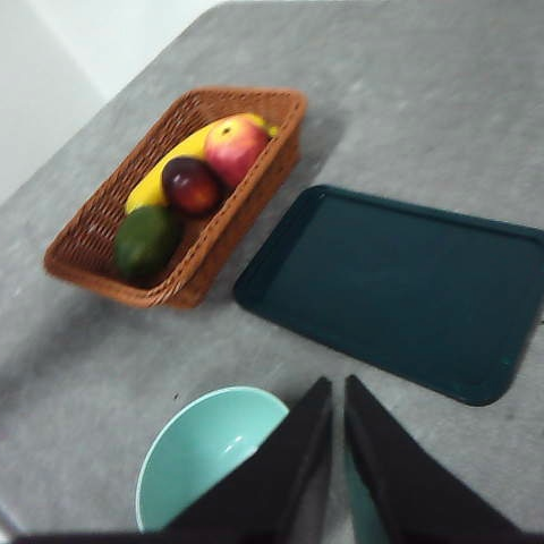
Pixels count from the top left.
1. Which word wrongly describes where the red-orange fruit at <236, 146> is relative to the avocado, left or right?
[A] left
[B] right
[A] left
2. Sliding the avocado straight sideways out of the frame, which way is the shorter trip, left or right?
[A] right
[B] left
[B] left
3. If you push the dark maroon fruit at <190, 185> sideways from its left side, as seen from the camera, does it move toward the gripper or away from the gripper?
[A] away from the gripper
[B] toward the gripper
[B] toward the gripper
